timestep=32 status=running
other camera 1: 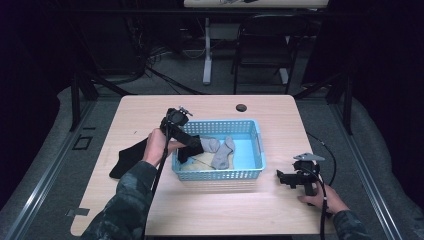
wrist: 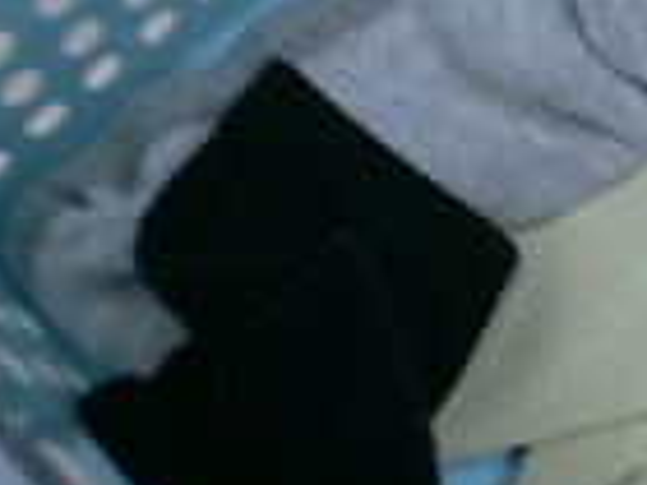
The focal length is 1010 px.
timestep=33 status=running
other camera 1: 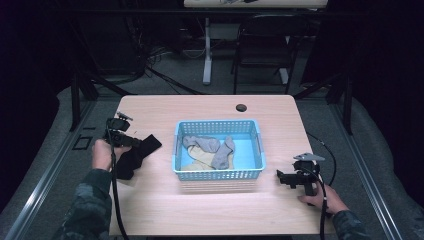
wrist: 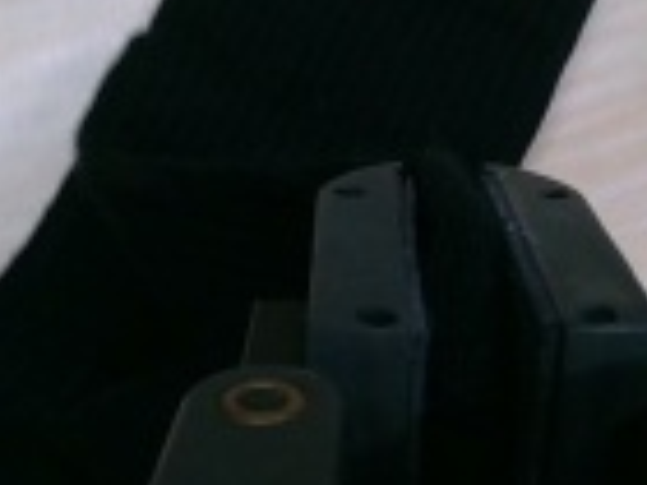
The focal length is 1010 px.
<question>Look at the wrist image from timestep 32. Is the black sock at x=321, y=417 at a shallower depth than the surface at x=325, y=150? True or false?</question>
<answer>true</answer>
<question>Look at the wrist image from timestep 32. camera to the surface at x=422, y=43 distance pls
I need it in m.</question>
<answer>0.225 m</answer>
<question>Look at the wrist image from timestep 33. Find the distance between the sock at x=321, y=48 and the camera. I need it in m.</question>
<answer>0.188 m</answer>
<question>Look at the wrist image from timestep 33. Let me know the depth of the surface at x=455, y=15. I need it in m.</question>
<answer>0.189 m</answer>
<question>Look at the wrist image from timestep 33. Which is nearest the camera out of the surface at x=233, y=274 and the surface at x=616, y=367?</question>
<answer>the surface at x=616, y=367</answer>
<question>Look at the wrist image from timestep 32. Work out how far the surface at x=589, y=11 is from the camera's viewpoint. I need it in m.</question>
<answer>0.221 m</answer>
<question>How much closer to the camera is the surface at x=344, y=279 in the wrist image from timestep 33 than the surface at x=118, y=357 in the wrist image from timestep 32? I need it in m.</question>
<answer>0.110 m</answer>
